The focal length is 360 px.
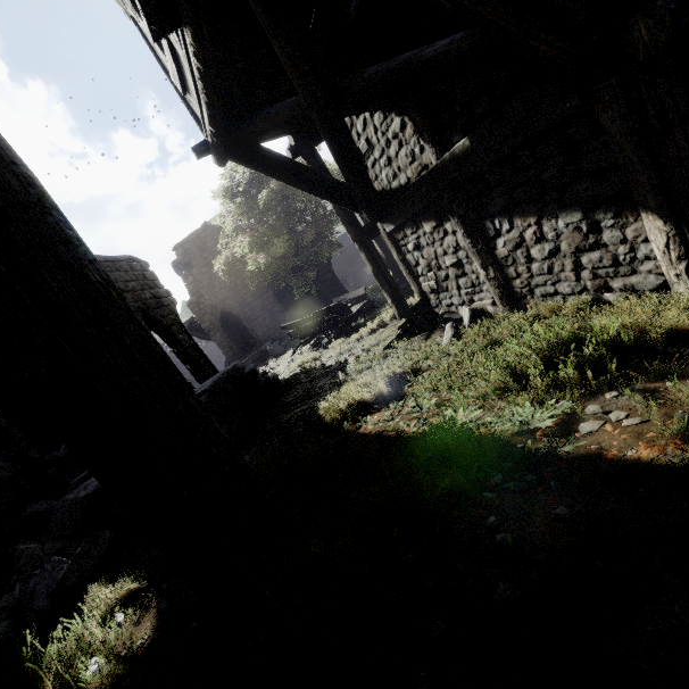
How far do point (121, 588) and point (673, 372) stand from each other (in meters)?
4.48

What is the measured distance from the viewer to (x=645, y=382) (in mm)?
2619

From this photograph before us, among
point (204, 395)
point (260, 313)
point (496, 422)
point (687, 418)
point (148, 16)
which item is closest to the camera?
point (687, 418)

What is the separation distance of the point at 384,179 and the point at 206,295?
943 inches

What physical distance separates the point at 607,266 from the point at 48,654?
5.58 m

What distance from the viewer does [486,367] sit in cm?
389

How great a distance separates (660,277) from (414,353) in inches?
130

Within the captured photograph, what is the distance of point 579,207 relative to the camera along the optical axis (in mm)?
3733

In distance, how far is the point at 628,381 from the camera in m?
2.73

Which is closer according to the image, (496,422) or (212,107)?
(496,422)

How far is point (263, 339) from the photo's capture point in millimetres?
28741

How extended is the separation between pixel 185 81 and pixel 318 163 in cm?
401

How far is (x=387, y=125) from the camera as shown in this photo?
569 cm

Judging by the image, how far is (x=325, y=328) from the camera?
13.1 meters

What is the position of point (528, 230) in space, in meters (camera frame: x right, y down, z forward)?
(2.24, -1.39, 4.48)

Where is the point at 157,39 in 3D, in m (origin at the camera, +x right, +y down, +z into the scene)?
(-1.95, -3.17, 3.76)

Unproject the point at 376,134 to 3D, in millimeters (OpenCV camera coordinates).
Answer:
(532, -3482, 6065)

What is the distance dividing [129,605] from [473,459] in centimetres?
293

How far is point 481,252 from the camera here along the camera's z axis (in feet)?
17.6

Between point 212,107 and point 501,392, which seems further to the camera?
point 212,107

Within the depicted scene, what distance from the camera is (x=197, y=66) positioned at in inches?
166

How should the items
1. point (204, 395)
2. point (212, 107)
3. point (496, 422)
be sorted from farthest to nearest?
point (204, 395) > point (212, 107) > point (496, 422)

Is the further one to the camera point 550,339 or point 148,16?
point 148,16
